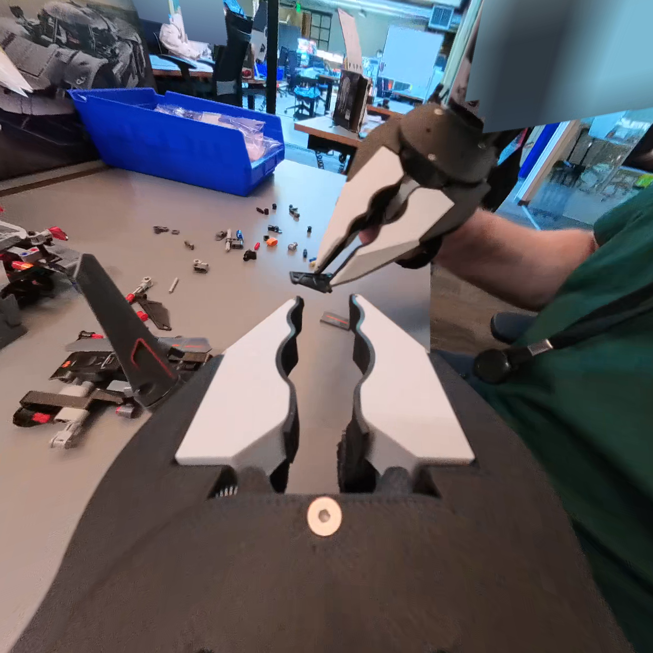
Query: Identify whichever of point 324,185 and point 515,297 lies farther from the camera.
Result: Point 324,185 is the more distant one.
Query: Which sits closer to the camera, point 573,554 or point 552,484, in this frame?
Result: Looks like point 573,554.
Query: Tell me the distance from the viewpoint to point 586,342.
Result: It's 206 mm away.
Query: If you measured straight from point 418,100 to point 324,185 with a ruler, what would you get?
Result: approx 5426 mm
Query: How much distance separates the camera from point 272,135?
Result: Somewhere near 592 mm.
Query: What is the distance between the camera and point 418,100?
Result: Approximately 4543 mm.
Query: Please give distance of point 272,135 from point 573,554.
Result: Somewhere around 726 mm.
